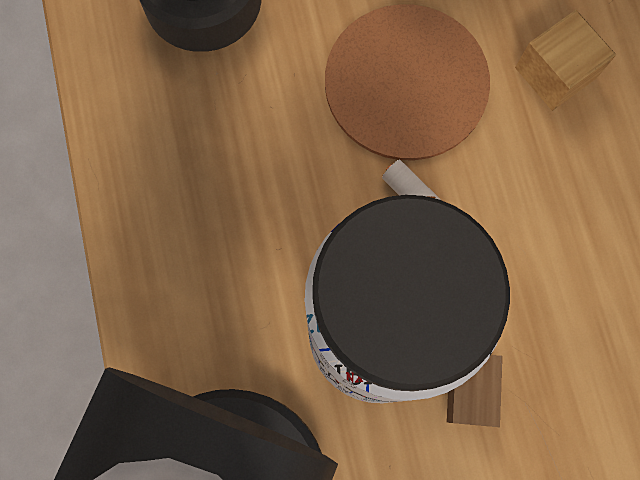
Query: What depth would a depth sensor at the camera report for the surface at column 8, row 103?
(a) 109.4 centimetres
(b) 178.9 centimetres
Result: a
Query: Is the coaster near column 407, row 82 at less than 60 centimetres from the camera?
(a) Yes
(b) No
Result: a
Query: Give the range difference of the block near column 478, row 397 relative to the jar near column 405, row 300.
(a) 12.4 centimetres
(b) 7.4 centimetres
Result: a
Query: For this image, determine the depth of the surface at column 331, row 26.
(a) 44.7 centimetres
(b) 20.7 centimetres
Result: a
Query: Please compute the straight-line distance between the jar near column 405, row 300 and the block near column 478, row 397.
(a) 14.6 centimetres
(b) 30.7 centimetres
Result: a
